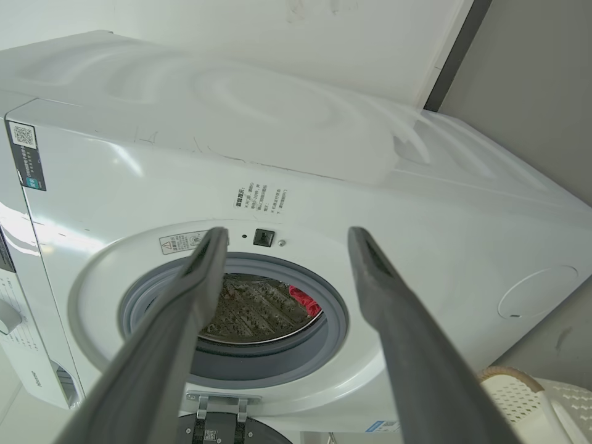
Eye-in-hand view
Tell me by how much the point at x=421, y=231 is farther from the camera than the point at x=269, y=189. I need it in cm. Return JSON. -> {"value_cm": 4.7}
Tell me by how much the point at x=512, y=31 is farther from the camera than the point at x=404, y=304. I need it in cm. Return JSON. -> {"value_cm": 56.3}
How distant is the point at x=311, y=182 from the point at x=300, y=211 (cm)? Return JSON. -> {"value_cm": 3.4}
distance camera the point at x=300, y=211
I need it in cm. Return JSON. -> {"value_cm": 31.2}
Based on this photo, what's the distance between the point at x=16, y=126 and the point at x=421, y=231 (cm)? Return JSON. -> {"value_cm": 40.0}
